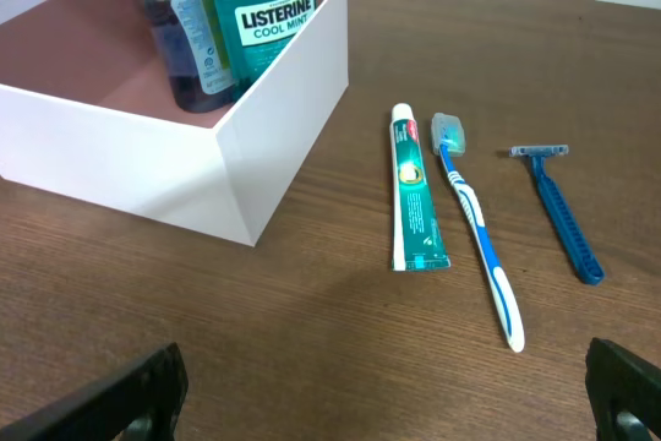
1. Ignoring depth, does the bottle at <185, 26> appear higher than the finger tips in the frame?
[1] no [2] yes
2
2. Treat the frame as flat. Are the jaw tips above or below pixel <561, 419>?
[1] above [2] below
1
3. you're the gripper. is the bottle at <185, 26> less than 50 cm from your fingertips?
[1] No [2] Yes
2
